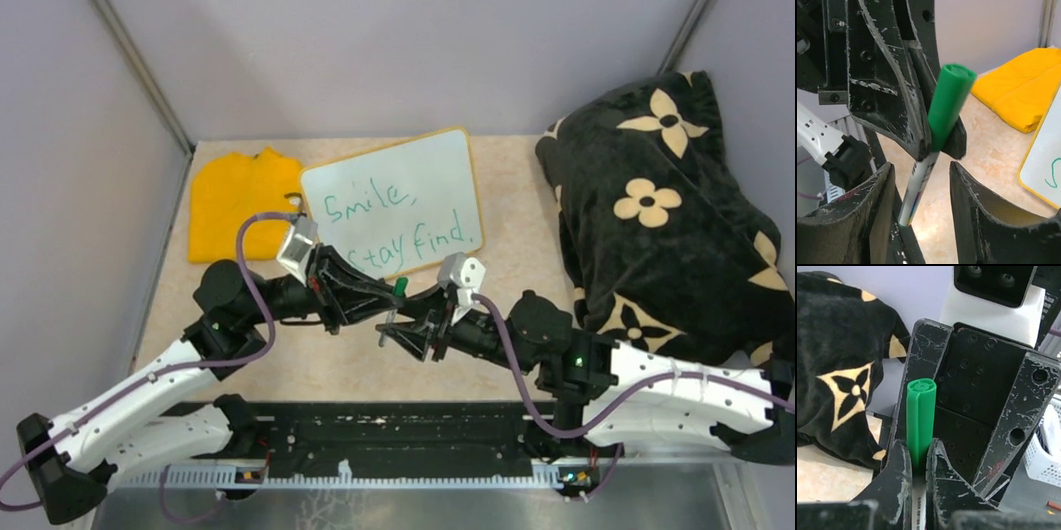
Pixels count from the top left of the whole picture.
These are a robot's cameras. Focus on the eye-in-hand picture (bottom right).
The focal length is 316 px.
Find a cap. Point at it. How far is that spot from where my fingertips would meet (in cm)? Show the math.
Where the fingertips would meet: pixel (920, 448), depth ≈ 14.9 cm
Cap: pixel (920, 418), depth ≈ 13.0 cm
Forward = object depth - fingertip depth = 13.0 - 14.9 = -1.9 cm
Right of the fingertips ≈ 0.0 cm
Down from the fingertips ≈ -1.5 cm
Straight-line distance = sqrt(forward^2 + right^2 + down^2) = sqrt((-1.9)^2 + 0.0^2 + (-1.5)^2) = 2.4 cm
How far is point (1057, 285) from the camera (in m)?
0.164
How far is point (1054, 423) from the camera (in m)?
0.889
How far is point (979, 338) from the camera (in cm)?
17.6
